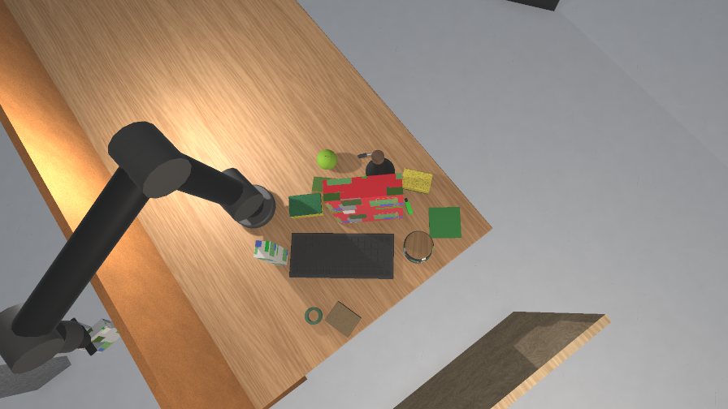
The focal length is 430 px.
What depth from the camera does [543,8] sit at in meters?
2.071

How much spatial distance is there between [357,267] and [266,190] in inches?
14.05

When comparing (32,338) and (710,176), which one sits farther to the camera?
(710,176)

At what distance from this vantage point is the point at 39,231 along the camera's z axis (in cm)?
203.0

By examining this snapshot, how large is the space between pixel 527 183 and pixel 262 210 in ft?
3.912

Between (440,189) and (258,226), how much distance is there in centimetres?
55.3

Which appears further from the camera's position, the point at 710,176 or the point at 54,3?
the point at 710,176

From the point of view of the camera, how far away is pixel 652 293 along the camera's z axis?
1.743 m

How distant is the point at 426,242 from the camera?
1150 millimetres

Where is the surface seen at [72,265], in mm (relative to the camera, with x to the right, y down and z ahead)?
(-560, 118, 831)

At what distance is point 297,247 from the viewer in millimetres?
1261

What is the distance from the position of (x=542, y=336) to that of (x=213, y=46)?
1367 millimetres

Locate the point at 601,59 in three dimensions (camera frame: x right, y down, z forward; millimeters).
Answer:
(1097, -670, 1996)

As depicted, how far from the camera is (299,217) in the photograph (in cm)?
128.4

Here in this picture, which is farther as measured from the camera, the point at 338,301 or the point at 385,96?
the point at 385,96

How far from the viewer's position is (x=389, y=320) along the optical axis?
1.804m

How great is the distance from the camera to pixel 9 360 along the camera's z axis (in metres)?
0.862
